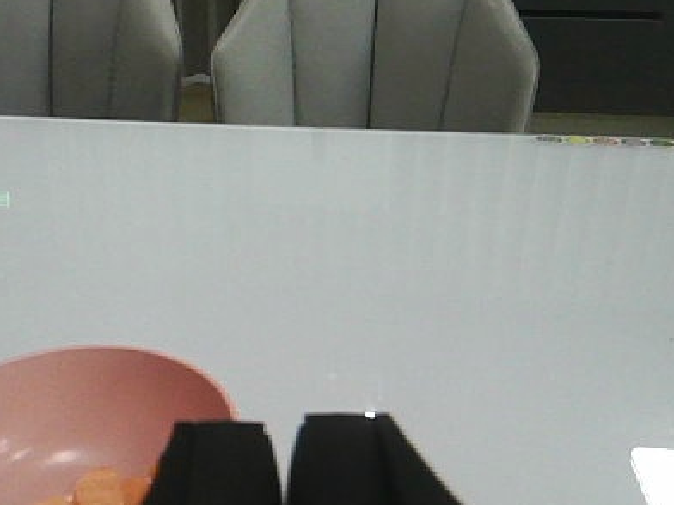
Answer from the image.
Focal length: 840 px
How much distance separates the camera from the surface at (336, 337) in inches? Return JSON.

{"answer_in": 20.4}

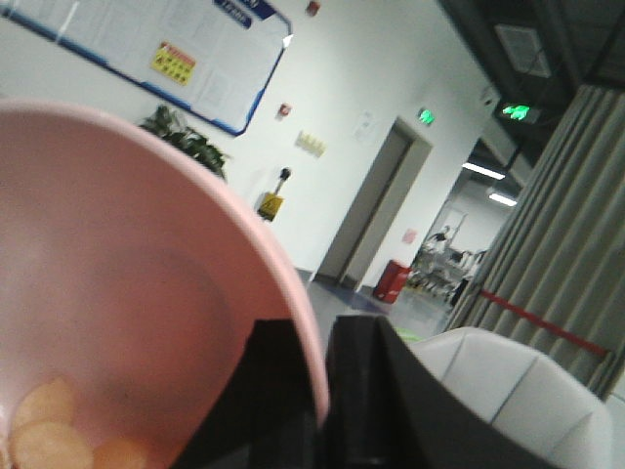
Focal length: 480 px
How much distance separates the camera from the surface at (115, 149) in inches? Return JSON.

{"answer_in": 4.5}

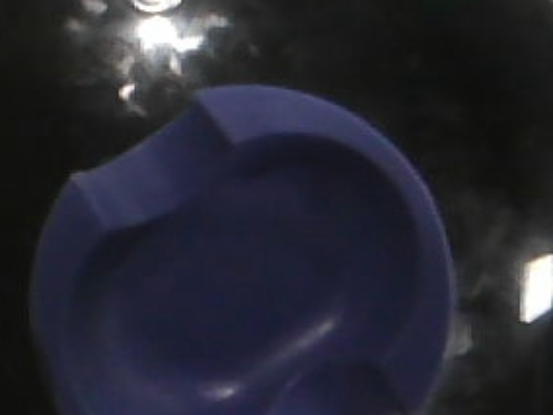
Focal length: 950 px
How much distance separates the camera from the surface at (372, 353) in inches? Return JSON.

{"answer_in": 5.6}

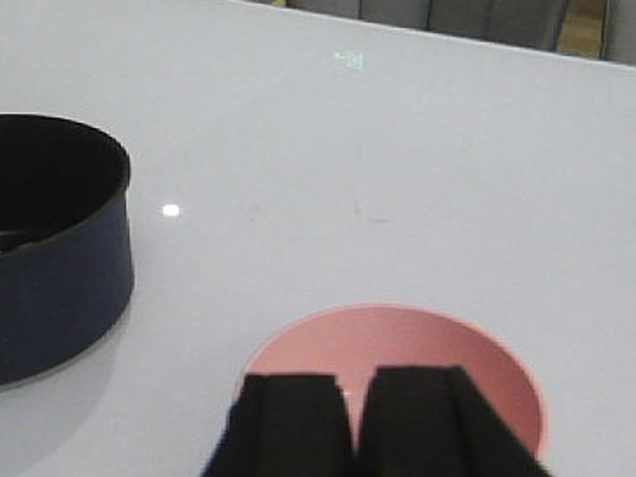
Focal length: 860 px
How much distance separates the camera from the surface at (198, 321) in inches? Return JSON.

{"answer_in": 20.2}

